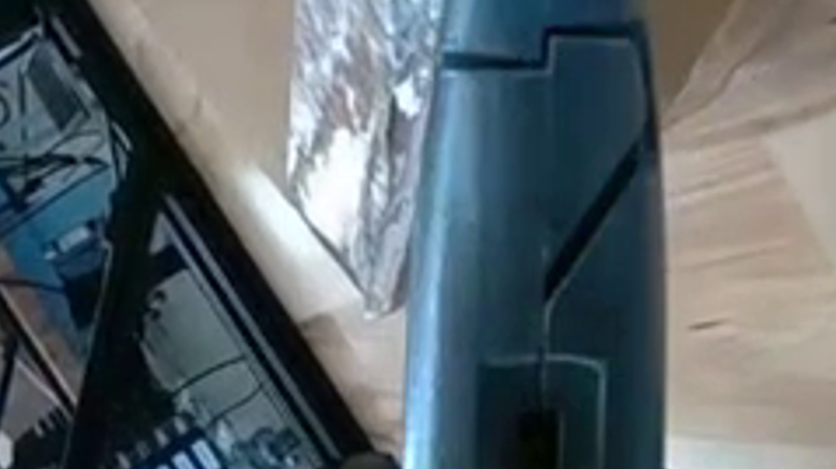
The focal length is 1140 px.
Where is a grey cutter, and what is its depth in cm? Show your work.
Pixel: (508, 288)
Opposite edges: (407, 362), (666, 362)
Span in pixels = 666 - 407 = 259 px
Physical span ≈ 1.8 cm
Distance from the camera = focal length × physical span / span in pixels = 1140 × 1.8 / 259 = 7.9 cm
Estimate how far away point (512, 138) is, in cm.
7.4
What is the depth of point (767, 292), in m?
0.262
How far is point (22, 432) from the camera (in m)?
2.228
